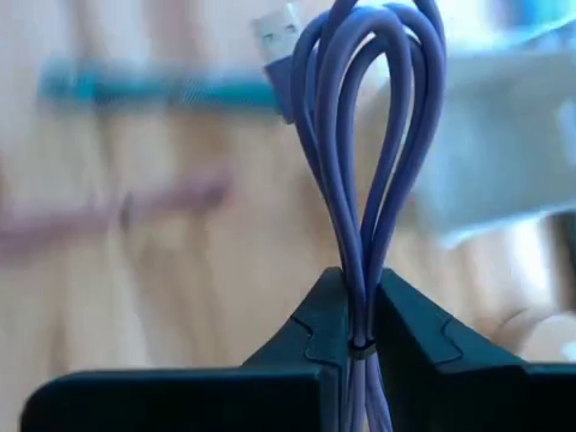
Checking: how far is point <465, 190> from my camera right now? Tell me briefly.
37.7 centimetres from the camera.
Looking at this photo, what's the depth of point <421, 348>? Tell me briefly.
6.2 centimetres or so.
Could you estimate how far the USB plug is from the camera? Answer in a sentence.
That's 34.7 centimetres.
